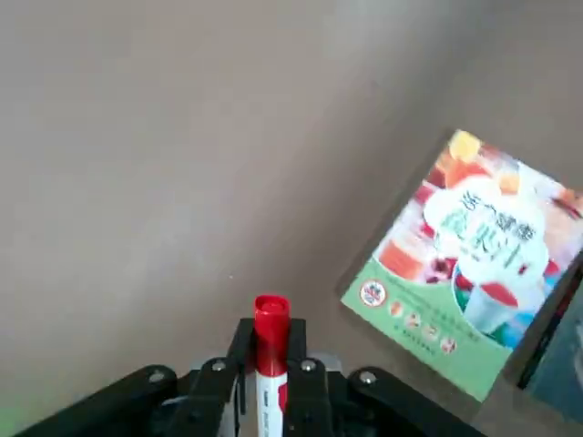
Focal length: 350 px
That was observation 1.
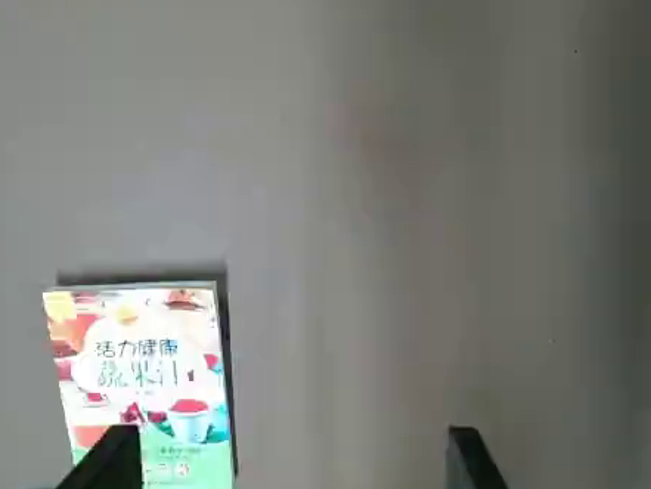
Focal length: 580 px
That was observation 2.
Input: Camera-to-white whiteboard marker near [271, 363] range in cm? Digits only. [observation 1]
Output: 14.3
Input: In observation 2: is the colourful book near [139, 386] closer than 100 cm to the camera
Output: yes
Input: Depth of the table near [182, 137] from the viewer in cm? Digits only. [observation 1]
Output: 45.5
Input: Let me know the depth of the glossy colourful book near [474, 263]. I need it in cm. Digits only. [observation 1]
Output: 38.1
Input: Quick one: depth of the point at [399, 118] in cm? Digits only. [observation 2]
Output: 57.2
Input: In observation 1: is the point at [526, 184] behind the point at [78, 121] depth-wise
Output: no
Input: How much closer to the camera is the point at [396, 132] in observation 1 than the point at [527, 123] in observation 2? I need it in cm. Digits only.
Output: 15.7
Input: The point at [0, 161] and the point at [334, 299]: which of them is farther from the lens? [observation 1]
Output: point at [0, 161]
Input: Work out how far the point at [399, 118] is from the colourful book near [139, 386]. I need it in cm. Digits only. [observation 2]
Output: 38.2
